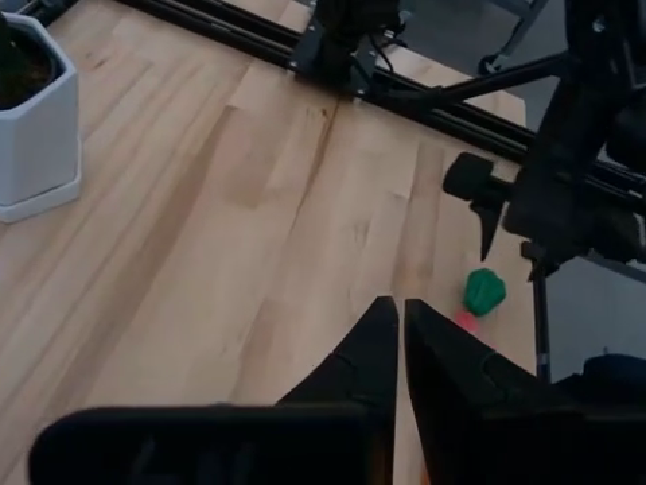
The spot at pixel <111, 276> — depth?
=> 0.447 m
Estimate, in the real 3D scene, the distance from the spot at pixel <111, 276> to the spot at pixel <86, 340>.
=> 0.066 m
please estimate depth for the spot at pixel <411, 458>
=> 0.421 m
